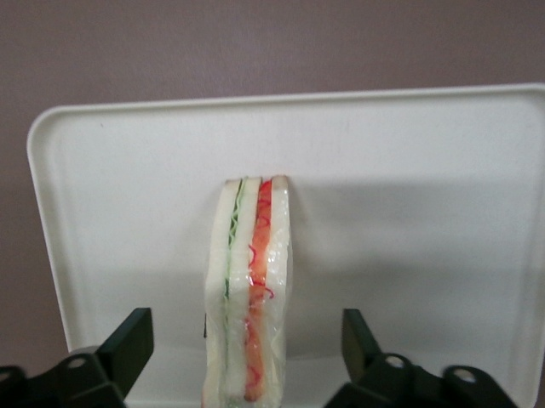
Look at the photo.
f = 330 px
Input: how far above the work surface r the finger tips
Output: ~9.3 cm.
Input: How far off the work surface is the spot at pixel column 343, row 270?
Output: ~0.0 cm.
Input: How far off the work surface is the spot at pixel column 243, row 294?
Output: ~8.3 cm.
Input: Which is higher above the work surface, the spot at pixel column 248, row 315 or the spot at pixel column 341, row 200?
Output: The spot at pixel column 248, row 315.
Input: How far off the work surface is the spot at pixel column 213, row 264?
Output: ~7.1 cm.
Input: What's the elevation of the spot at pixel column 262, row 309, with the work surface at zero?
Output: ~8.2 cm.
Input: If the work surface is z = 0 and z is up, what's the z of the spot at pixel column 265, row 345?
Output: ~8.3 cm.
